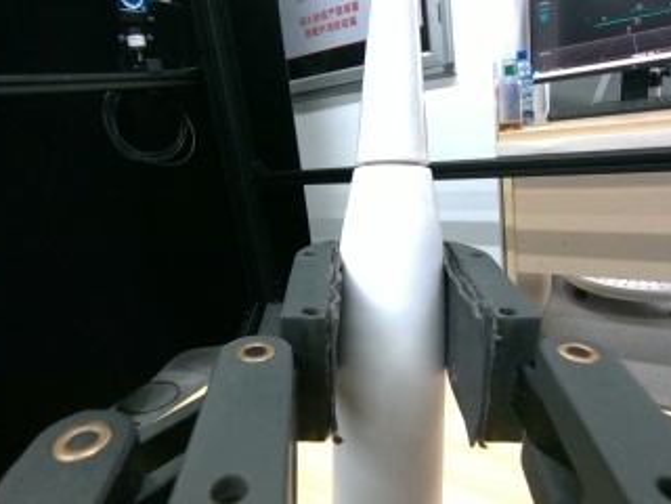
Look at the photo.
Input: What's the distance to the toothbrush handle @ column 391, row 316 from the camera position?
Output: About 0.095m
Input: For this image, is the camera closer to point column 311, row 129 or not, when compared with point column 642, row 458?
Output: No
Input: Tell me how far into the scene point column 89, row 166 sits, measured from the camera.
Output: About 1.182m
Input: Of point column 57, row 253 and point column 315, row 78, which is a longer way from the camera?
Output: Point column 315, row 78
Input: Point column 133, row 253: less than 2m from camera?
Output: Yes
